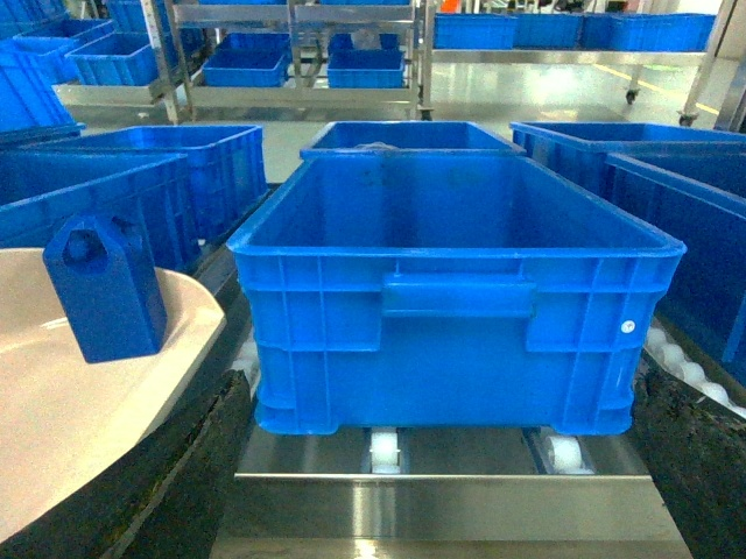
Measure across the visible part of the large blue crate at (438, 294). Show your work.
True span ~ 29.6 cm
Endpoints: (246, 294), (663, 294)
Span in the image = 663 - 246 = 417 px
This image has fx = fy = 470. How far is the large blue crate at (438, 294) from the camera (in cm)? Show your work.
Depth = focal length * true span / span in the image = 470 * 29.6 / 417 = 33.4 cm
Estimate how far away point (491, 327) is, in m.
0.337
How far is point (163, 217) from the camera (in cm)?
64.7
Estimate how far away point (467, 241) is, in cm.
75.6
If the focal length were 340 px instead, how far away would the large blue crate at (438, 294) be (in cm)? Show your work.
Depth = focal length * true span / span in the image = 340 * 29.6 / 417 = 24.1 cm
